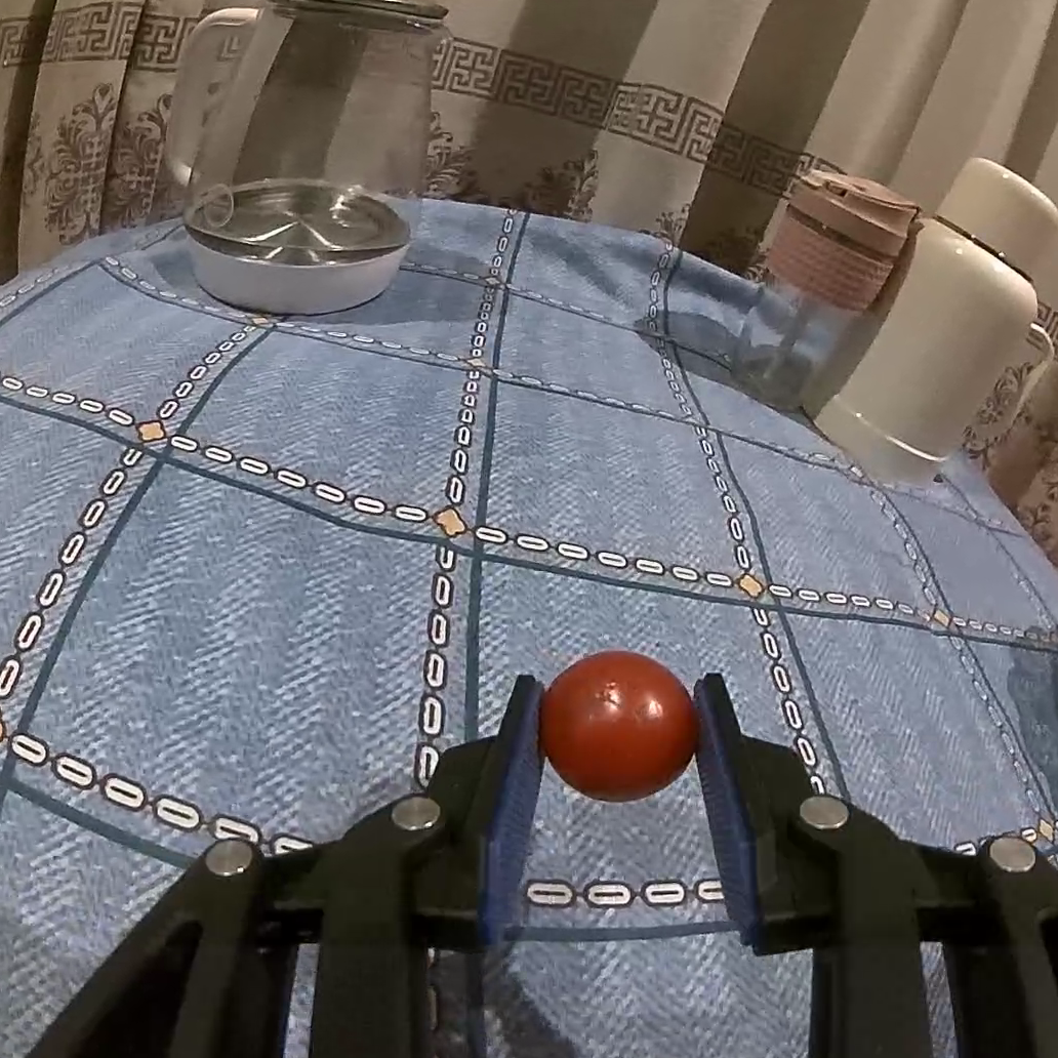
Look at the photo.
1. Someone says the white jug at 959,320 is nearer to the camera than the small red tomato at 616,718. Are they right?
no
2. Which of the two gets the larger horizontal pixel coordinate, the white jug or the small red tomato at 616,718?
the white jug
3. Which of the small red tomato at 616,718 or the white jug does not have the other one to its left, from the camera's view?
the small red tomato
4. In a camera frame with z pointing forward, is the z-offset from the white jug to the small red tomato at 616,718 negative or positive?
negative
